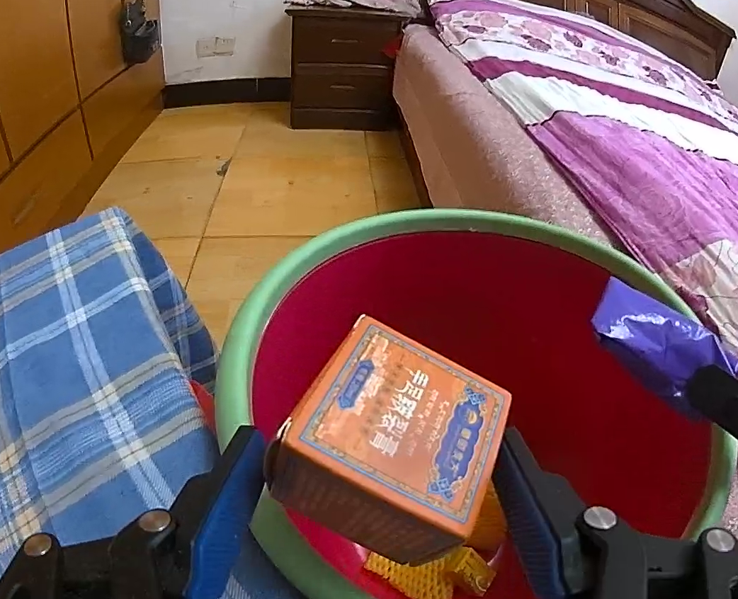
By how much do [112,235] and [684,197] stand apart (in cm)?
63.7

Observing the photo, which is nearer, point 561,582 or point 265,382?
point 561,582

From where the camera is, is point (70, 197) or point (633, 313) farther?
point (70, 197)

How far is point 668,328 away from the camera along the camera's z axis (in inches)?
5.38

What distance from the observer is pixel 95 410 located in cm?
17.7

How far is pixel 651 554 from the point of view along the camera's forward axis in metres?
0.059

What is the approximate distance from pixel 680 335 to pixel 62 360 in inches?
11.53

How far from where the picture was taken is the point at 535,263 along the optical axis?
26.6 cm

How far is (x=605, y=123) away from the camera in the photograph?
2.190 feet

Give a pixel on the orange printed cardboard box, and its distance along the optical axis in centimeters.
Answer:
(396, 441), 9.3 centimeters

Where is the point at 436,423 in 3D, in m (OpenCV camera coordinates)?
(0.016, 0.029, 0.098)

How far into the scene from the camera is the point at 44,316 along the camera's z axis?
0.700 ft

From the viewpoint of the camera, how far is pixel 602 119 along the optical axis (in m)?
0.688

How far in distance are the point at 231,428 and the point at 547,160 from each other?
663 millimetres

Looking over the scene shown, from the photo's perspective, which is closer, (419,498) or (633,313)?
(419,498)

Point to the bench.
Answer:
[7,364]

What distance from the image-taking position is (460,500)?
0.285 feet

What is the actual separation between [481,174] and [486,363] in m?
0.522

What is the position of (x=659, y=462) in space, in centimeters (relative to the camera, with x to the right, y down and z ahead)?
(15.9, 8.8, 18.7)
